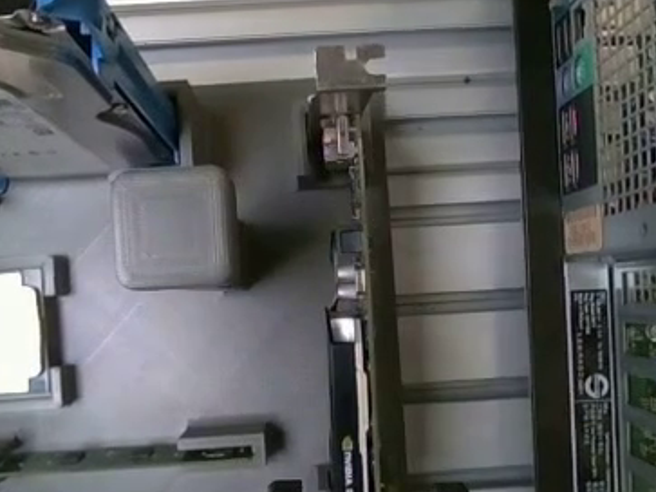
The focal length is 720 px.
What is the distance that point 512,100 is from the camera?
12.74 inches

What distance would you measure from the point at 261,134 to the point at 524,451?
0.596 ft

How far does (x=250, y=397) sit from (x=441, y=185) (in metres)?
0.126

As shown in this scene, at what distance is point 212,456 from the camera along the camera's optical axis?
0.284m

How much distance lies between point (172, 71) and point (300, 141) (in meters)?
0.067

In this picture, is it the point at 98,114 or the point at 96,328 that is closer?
the point at 98,114

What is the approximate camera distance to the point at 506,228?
320 mm

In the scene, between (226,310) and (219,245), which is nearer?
(219,245)

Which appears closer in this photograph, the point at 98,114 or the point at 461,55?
the point at 98,114

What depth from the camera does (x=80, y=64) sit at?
0.190m

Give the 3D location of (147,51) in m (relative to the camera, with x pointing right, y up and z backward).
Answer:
(-0.081, 0.087, -0.323)

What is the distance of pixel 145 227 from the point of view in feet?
0.566

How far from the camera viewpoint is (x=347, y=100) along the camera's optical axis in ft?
0.700

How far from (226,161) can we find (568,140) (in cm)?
14.3

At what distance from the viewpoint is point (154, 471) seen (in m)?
0.303

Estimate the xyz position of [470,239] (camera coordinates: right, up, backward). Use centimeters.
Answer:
(6.3, 0.3, -31.9)

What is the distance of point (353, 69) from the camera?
196mm

